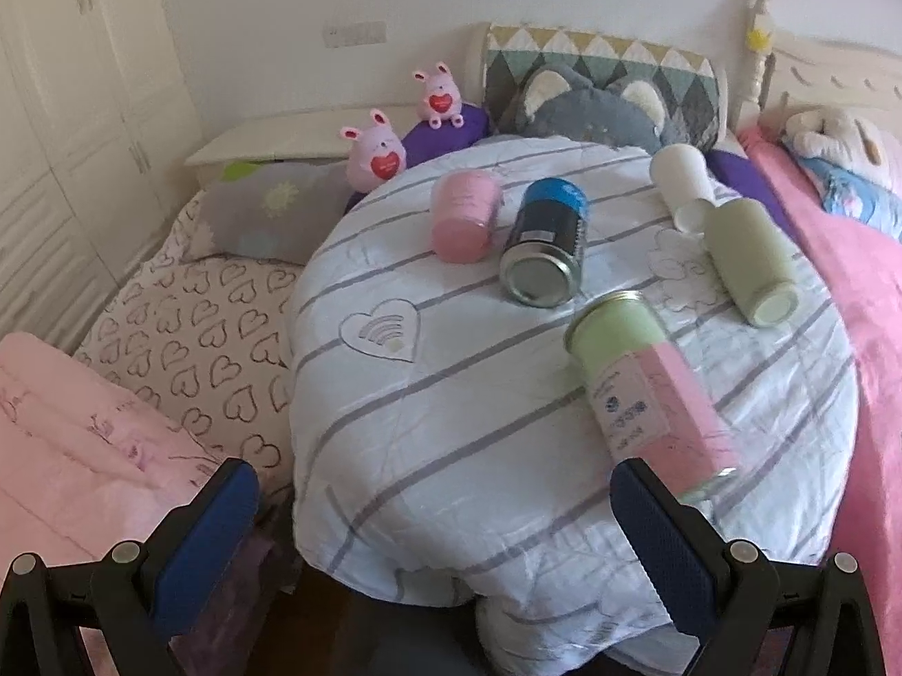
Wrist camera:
> Does the blue can near (x=545, y=245) fail to be farther from the lens than the green-and-pink can near (x=653, y=410)?
no
> Which sideways nudge to the pink cup near (x=469, y=196) is the risky one with the green-and-pink can near (x=653, y=410) nearby, right or left from the camera's view?
right
> If this photo is mirrored horizontally, which side of the pink cup near (x=469, y=196) will the green-and-pink can near (x=653, y=410) be on, right or left?
left
> Sweeping sideways from the photo's centre, which direction gets you to the edge without ever passing the white paper cup near (x=680, y=174), right or left?
left
> If the wrist turned the camera toward the white paper cup near (x=680, y=174), would it be turning left or right?
right
> If the photo were flipped upside down, which of the blue can near (x=545, y=245) or the green-and-pink can near (x=653, y=410) would end up nearer the bottom edge?
the blue can
